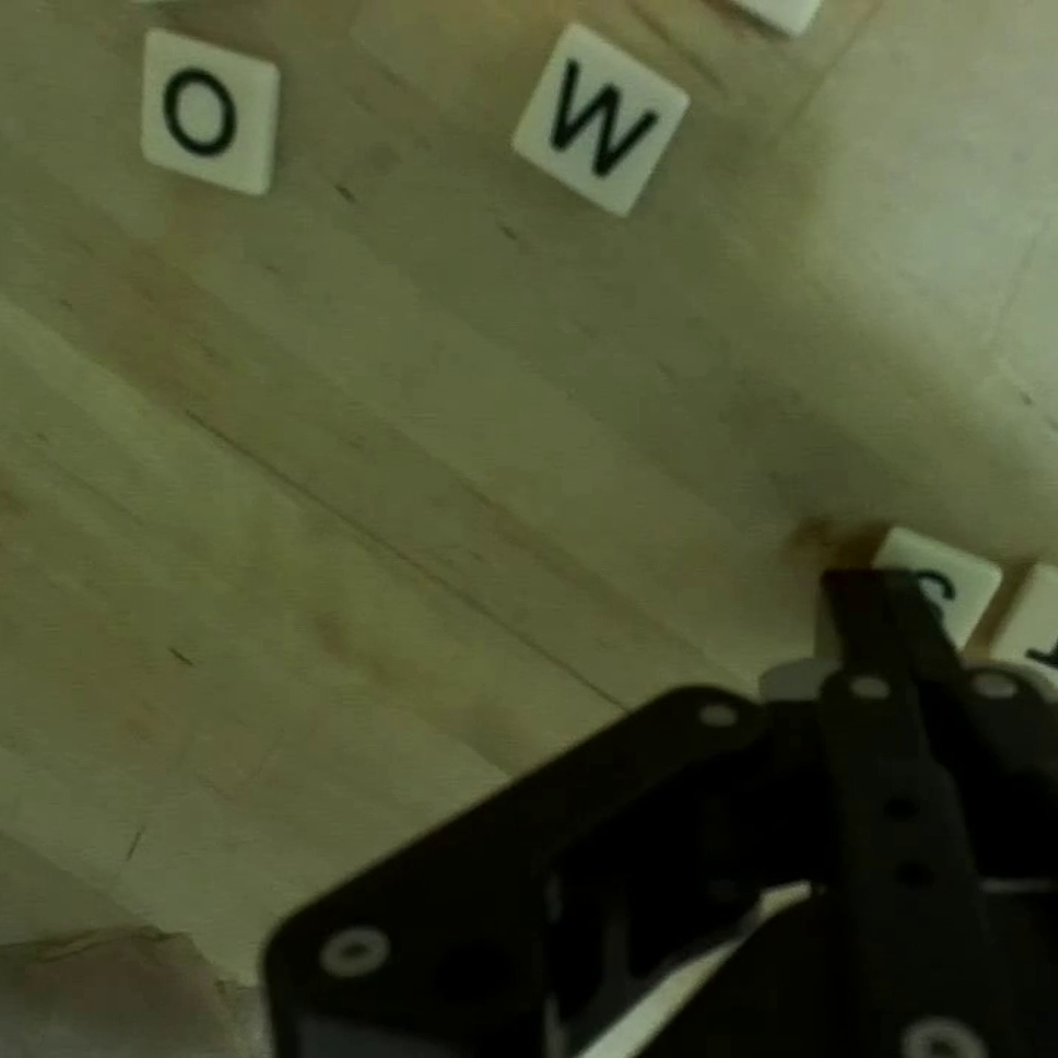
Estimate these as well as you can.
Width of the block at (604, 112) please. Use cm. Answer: 1.9 centimetres
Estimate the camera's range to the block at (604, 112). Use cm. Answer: 14.5 centimetres
